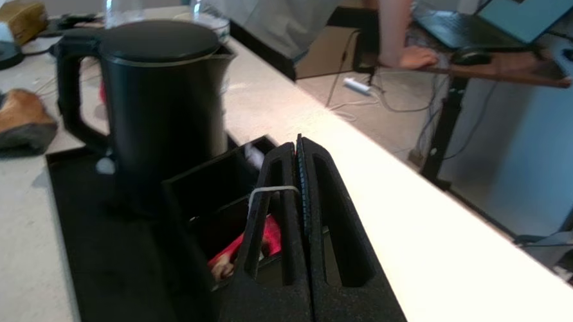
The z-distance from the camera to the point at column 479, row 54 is 42.4 in.
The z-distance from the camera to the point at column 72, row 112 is 18.5 in.
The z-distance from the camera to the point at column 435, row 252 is 17.7 in.
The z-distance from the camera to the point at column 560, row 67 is 42.3 in.
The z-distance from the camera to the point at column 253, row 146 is 17.7 in.
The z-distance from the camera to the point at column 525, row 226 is 60.2 in.
